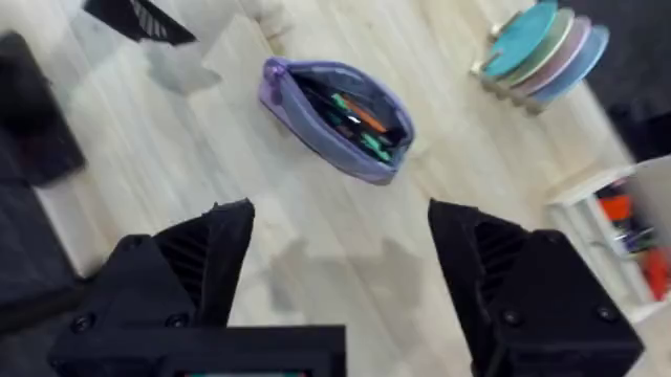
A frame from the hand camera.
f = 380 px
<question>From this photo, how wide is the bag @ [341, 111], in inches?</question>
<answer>4 in.</answer>
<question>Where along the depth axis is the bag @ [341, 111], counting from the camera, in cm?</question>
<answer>51 cm.</answer>
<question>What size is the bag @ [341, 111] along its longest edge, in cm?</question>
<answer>21 cm.</answer>
